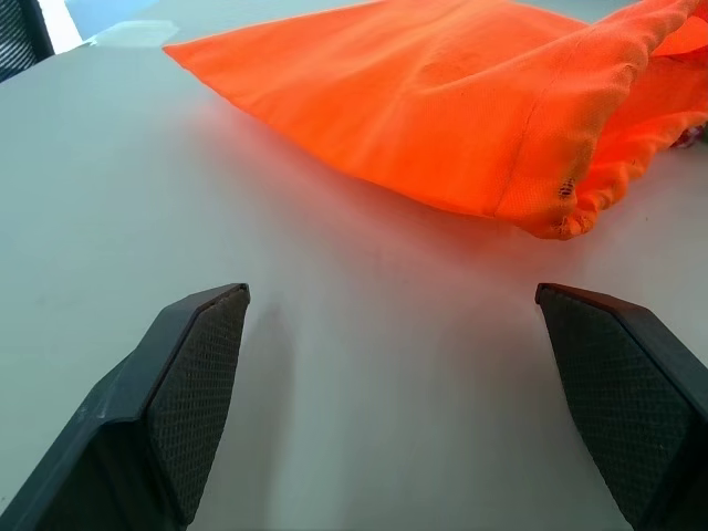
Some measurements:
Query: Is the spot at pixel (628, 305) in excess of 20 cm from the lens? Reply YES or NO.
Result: NO
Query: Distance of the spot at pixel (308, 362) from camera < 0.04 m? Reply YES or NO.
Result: NO
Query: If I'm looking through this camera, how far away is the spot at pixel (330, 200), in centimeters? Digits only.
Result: 14.6
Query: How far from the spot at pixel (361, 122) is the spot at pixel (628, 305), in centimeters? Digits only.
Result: 8.8
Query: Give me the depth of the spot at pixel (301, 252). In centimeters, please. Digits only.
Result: 12.9
